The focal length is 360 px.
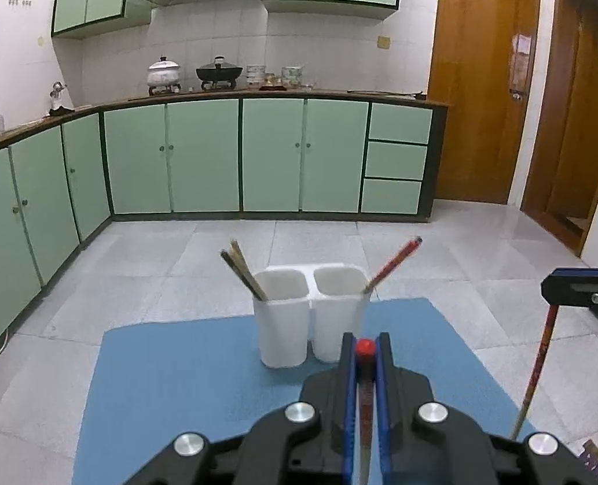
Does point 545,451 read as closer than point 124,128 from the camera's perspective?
Yes

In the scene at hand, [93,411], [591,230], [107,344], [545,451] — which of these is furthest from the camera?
[591,230]

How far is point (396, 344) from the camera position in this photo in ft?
1.682

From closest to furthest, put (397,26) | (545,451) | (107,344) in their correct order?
1. (545,451)
2. (107,344)
3. (397,26)

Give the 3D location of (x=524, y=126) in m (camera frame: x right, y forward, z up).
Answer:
(1.838, 2.422, 1.011)

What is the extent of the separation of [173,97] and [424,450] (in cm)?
219.8

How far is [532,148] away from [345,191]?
167.9 centimetres

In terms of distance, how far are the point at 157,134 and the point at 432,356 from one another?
2.043 metres

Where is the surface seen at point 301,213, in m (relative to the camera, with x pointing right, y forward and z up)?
(0.013, 2.233, 0.185)

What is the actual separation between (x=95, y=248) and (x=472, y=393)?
210.4 cm

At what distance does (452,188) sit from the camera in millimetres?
2701

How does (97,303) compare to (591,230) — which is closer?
(97,303)

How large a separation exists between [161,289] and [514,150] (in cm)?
280.8

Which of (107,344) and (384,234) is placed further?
(384,234)

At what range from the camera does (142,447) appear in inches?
13.57

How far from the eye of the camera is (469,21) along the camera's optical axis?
2.079 m

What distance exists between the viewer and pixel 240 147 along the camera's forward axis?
204.6 centimetres

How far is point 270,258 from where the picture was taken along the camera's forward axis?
1.799 metres

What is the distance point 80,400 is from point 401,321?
107.5cm

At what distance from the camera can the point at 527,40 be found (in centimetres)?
208.6

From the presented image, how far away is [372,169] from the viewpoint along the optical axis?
6.865 ft

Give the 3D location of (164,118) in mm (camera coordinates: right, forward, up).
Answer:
(-841, 1960, 742)

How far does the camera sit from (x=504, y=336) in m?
1.223
